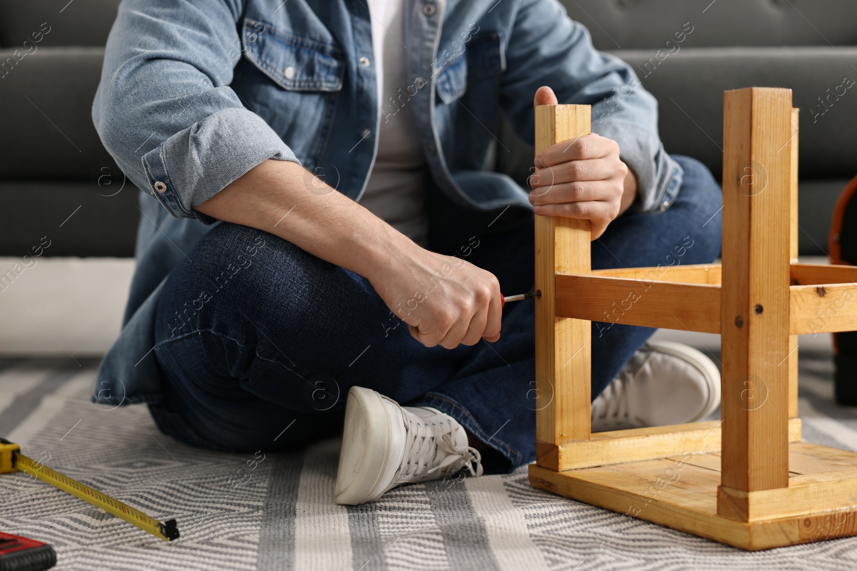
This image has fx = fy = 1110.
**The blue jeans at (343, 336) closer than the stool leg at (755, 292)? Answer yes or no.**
no

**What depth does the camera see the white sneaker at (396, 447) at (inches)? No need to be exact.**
48 in

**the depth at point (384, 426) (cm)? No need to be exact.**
121 cm

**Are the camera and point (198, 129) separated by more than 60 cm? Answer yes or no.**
yes

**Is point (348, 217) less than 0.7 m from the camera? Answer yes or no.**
no

